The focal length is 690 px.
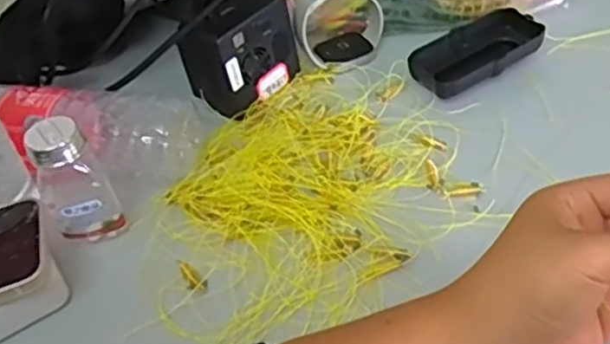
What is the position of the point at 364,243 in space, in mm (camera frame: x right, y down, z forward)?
(37, 44, 425)

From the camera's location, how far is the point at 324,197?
1.493 feet

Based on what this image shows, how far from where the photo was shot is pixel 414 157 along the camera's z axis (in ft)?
1.547

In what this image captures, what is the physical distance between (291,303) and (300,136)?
0.138 metres

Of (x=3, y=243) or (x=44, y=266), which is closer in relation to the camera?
(x=44, y=266)

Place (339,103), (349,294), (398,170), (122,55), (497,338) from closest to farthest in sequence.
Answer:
(497,338) < (349,294) < (398,170) < (339,103) < (122,55)

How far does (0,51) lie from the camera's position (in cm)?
53.3

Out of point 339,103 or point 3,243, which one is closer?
point 3,243

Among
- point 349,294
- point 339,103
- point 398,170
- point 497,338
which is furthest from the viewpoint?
point 339,103

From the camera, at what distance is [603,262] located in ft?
0.944

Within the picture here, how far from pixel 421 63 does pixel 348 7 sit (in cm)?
10.0

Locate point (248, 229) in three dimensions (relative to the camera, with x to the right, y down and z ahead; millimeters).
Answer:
(-35, 36, 443)

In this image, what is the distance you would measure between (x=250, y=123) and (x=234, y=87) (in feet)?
0.099

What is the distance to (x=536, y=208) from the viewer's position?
1.084ft

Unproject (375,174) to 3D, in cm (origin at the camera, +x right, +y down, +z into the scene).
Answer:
(4.8, 0.2, 46.6)

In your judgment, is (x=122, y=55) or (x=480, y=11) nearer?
(x=480, y=11)

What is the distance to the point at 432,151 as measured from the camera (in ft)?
1.555

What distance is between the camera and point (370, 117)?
506 mm

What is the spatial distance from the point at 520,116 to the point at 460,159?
0.064 metres

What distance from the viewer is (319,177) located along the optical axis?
0.469m

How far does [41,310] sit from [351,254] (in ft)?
0.604

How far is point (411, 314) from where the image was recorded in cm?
30.8

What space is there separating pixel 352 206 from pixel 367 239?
3.1 centimetres
